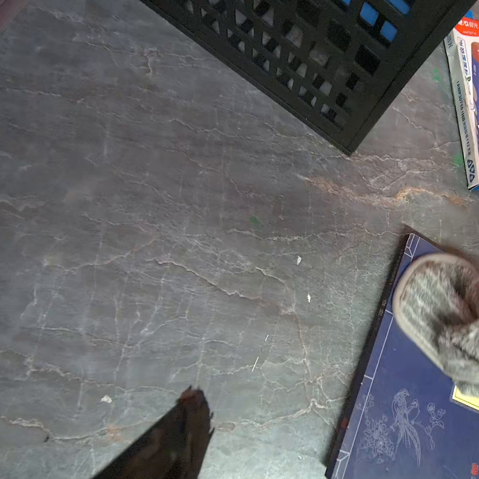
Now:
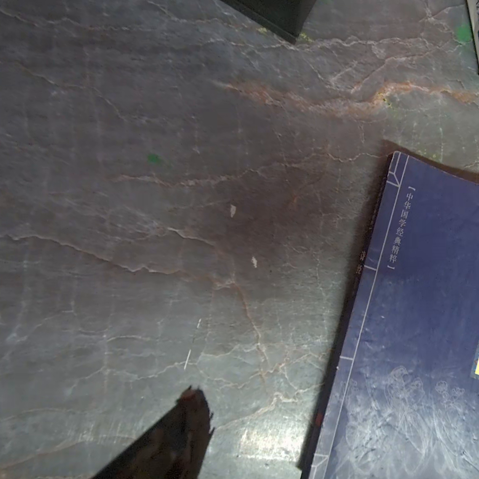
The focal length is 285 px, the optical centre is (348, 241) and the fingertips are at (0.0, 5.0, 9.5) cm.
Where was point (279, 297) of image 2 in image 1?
[322, 326]
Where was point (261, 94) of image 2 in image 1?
[325, 186]
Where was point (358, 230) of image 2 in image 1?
[380, 284]
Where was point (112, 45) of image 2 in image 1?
[239, 146]
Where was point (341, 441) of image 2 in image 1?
[359, 443]
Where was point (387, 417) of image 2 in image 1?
[393, 428]
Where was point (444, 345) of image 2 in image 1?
[434, 376]
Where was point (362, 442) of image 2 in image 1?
[373, 447]
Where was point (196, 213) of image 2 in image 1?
[275, 259]
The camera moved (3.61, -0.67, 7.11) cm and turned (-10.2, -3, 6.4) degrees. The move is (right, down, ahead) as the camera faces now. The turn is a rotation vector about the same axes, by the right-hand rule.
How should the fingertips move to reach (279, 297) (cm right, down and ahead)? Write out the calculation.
In image 1: (322, 326)
Lens distortion: small
With the camera's turn undone = (322, 326) rotated by (10.2, 3, -6.4) degrees = (344, 274)
Parallax in x = 344 − 279 = 65 px
Pixels from centre = 344 − 348 = -4 px
Depth = (focal length × move right − pixels from centre × move ahead) / parallax = (285 × 3.61 − (-4) × 7.11) / 65 = (1028.85 − (-28.44)) / 65 = 1057.29 / 65 = 16.3 cm
Right of the camera ≈ -3.9 cm
Down from the camera ≈ 3.0 cm
From the fingertips = (right, down, depth) − fingertips = (-3.9, 3.0, 16.3) − (0.0, 5.0, 9.5) = (-3.9, -2.0, 6.8) cm
If I closed now, would that point be between the fingertips? no
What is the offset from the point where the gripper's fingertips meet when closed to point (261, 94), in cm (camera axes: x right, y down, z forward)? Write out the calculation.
In image 1: (325, 186)
Lens distortion: small
With the camera's turn undone = (325, 186) rotated by (10.2, 3, -6.4) degrees = (330, 134)
Parallax in x = 330 − 261 = 69 px
Pixels from centre = 330 − 348 = -18 px
Depth = (focal length × move right − pixels from centre × move ahead) / parallax = (285 × 3.61 − (-18) × 7.11) / 69 = (1028.85 − (-127.98)) / 69 = 1156.83 / 69 = 16.8 cm
Right of the camera ≈ -5.2 cm
Down from the camera ≈ -8.1 cm
From the fingertips = (right, down, depth) − fingertips = (-5.2, -8.1, 16.8) − (0.0, 5.0, 9.5) = (-5.2, -13.1, 7.3) cm
If I closed now, would that point be between the fingertips? no
